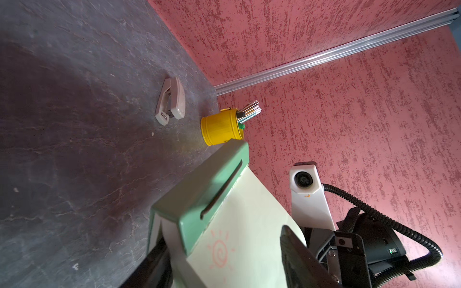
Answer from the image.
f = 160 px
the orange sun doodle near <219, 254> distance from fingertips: 1.1 centimeters
